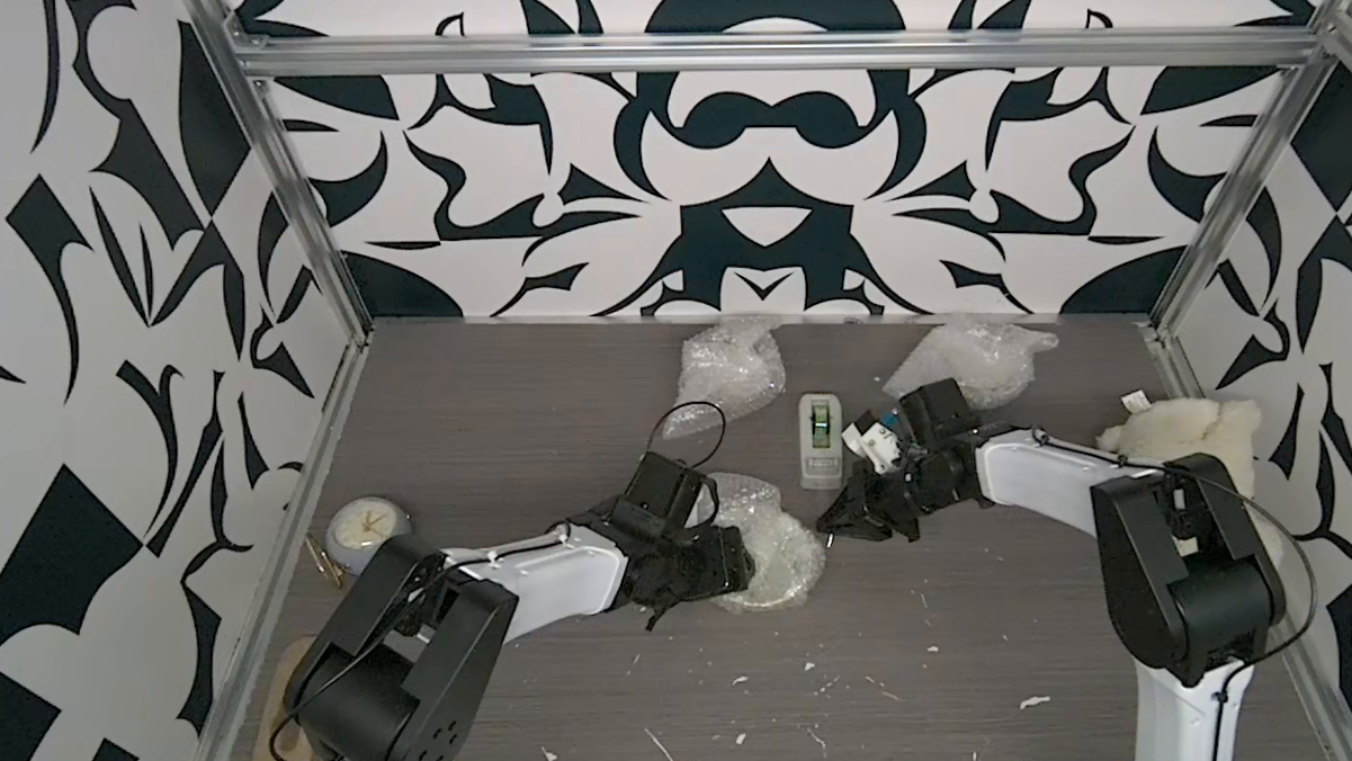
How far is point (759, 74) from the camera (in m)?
0.995
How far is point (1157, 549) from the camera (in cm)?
55.9
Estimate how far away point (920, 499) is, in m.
0.874
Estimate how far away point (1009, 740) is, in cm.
86.5
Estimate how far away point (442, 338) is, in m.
1.233
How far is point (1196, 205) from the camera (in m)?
1.133
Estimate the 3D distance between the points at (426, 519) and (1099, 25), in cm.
95.9
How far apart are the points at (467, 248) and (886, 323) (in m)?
0.608
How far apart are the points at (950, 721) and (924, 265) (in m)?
0.624
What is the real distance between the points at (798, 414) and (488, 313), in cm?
51.1
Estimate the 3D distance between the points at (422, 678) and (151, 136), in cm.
68.1
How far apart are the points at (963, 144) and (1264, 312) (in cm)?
42.8
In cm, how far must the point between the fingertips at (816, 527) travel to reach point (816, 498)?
3.7
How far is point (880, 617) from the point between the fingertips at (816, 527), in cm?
12.2
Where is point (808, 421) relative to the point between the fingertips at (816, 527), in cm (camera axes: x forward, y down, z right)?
7.8, -12.0, -0.2
